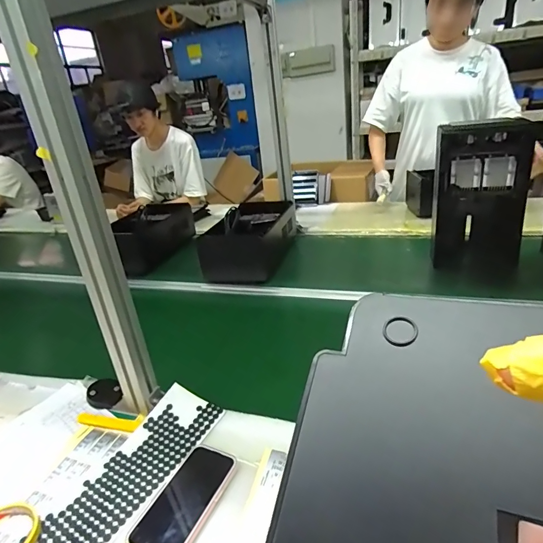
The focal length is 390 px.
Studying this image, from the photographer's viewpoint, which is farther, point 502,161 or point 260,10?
point 260,10

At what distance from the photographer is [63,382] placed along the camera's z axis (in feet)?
2.379

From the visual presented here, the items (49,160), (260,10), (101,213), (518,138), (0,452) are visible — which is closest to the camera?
(49,160)

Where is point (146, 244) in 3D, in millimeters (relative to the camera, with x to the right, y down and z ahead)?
(-406, -88, 1284)

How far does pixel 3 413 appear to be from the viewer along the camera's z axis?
69.4cm

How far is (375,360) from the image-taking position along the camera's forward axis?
5.54 inches

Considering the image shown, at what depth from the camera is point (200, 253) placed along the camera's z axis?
1139 mm

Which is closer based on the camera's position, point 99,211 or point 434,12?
point 99,211

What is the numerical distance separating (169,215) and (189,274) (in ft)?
1.186

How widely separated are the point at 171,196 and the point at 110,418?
1.492 metres

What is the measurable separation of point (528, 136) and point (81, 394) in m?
1.085

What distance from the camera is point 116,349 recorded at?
24.26 inches

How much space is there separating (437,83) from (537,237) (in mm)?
723

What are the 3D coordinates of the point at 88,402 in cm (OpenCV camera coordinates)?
(-32.0, 22.9, 68.9)

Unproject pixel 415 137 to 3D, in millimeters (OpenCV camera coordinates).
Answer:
(553, -515, 1515)

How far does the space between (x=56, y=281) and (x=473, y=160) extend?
4.690 feet

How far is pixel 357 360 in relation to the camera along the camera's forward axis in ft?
0.463

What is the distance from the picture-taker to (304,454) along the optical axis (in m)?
0.125

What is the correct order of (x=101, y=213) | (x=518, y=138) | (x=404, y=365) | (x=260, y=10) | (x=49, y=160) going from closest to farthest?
1. (x=404, y=365)
2. (x=49, y=160)
3. (x=101, y=213)
4. (x=518, y=138)
5. (x=260, y=10)

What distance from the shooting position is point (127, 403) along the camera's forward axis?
2.205ft

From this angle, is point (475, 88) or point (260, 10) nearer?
point (260, 10)

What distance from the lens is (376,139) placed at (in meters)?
1.605

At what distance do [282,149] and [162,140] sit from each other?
0.803 m
